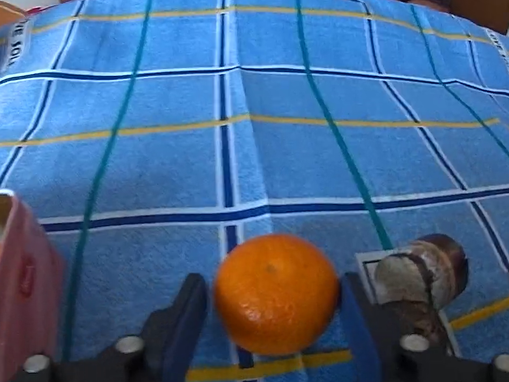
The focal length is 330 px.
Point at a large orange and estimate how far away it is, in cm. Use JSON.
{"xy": [276, 294], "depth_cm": 10.2}
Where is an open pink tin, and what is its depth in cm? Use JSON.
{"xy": [16, 277], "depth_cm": 8.9}
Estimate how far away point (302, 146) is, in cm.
20.5
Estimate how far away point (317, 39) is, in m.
0.292
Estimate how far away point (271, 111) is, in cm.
22.8
